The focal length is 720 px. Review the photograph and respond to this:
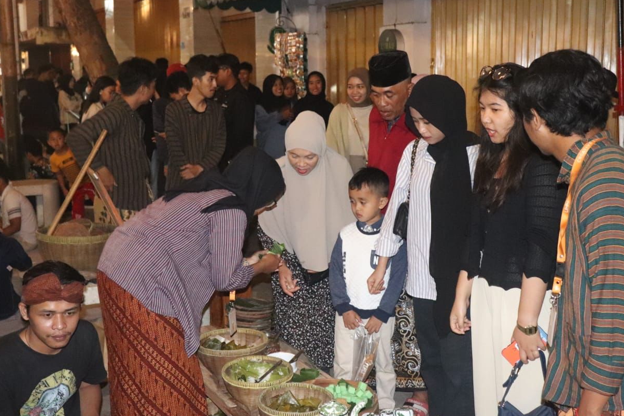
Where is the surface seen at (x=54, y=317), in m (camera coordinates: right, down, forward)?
(-0.99, 0.42, 2.80)

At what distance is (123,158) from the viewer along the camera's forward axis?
16.5ft

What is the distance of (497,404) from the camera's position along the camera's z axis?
9.54 ft

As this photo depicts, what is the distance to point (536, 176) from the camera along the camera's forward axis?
260 cm

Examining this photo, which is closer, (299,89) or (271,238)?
(271,238)

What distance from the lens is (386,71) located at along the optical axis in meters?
3.99

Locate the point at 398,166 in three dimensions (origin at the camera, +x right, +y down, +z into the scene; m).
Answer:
(0.43, -0.21, 3.56)

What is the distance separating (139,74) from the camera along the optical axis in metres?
4.86

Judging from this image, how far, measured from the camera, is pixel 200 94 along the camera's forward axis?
5263 mm

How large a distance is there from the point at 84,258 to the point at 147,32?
12.8m

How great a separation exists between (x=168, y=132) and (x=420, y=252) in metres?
2.53

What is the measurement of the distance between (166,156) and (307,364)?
2.85 m

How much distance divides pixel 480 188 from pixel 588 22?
3.56m

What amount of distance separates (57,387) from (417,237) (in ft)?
5.62

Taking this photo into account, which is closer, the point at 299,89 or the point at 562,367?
the point at 562,367

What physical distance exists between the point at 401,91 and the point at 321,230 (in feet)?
3.01

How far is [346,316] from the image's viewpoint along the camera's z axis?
12.7 feet

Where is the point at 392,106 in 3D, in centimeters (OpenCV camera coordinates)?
(46, -58, 410)

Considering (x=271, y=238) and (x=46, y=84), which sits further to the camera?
(x=46, y=84)

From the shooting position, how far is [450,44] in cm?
710

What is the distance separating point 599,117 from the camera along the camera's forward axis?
6.55ft

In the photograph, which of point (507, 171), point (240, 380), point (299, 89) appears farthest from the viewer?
point (299, 89)

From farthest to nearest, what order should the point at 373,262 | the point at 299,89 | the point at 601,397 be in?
the point at 299,89, the point at 373,262, the point at 601,397
